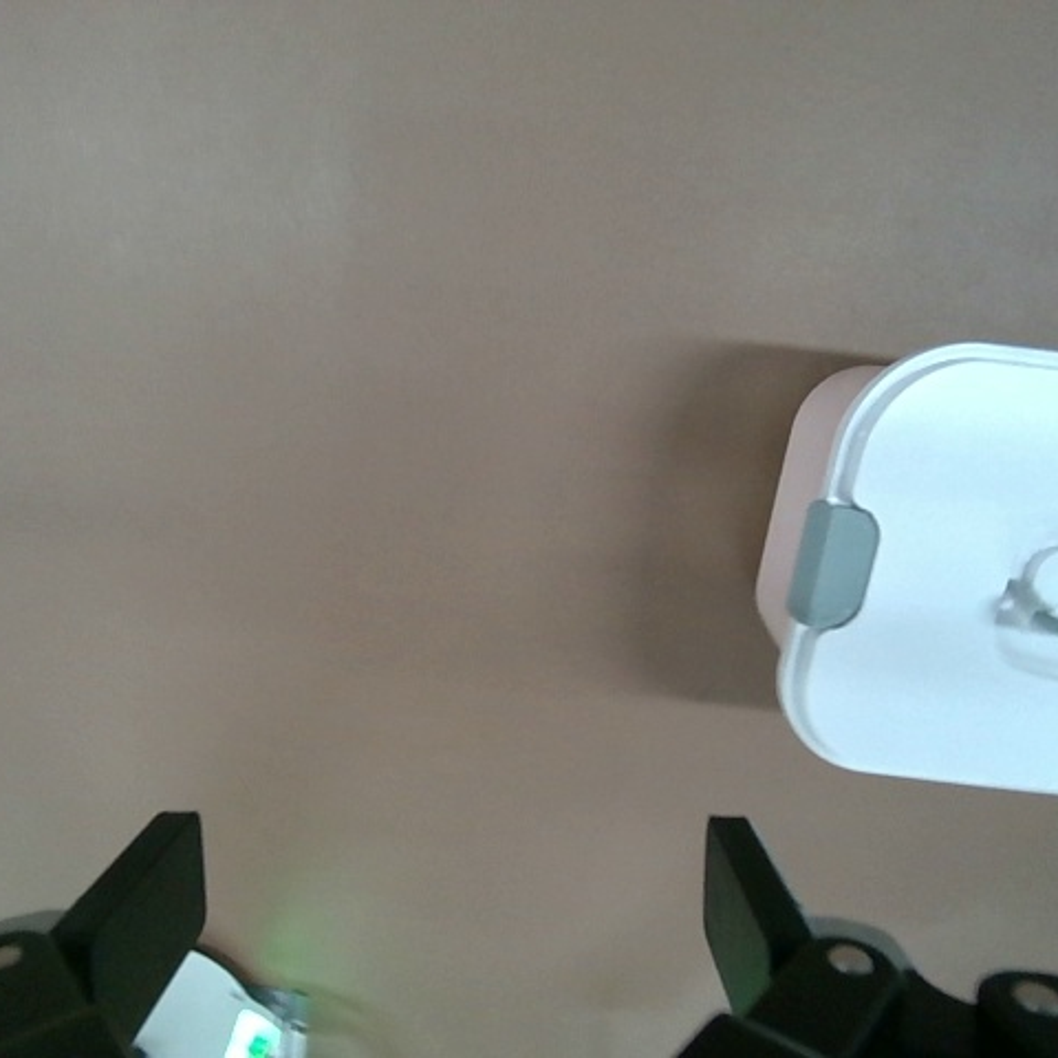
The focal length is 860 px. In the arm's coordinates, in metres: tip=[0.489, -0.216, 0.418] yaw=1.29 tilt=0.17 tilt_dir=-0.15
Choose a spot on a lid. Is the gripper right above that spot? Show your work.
Lid: at (997, 594)
Spot straight below the gripper: (476, 469)
Offset right in the picture ≈ 0.272 m
Offset up in the picture ≈ -0.044 m
Picture right, in the arm's axes = (cos(yaw), sin(yaw)) = (cos(1.29), sin(1.29)) = (0.277, 0.961)
Picture up, in the arm's axes = (-sin(yaw), cos(yaw)) = (-0.961, 0.277)
Move = offset right × picture right + offset up × picture up = 0.272 × (0.277, 0.961) + (-0.044) × (-0.961, 0.277) = (0.118, 0.249) m
Target = tip + move = (0.489, -0.216) + (0.118, 0.249) = (0.607, 0.033) m
Distance to move = √(0.118² + 0.249²) = 0.276 m
Lined up (within 0.02 m)? 0.276 ≥ 0.02, so no
